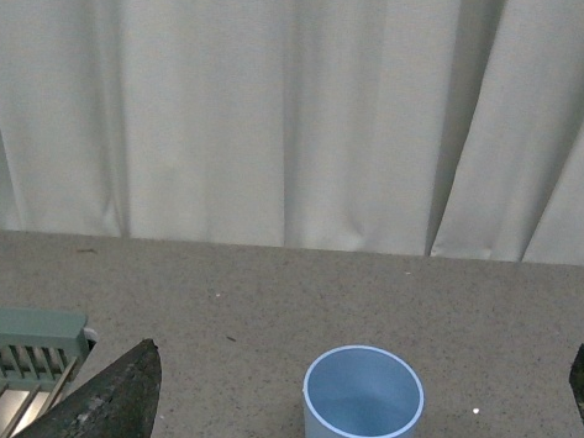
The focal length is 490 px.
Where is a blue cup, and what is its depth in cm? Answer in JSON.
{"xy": [362, 392], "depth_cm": 37.8}
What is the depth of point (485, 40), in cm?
53.1
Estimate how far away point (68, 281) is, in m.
0.585
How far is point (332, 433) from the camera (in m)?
0.299
